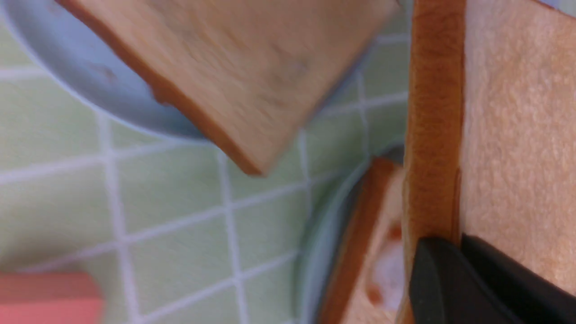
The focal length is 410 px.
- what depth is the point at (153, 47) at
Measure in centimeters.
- Roughly 14.2cm from the viewpoint.
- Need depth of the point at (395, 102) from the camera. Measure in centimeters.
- Estimated at 26.9cm.
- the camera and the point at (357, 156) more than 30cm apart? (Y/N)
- N
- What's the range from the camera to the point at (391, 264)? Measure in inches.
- About 8.7in from the camera.
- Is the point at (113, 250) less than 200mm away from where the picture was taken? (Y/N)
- Y
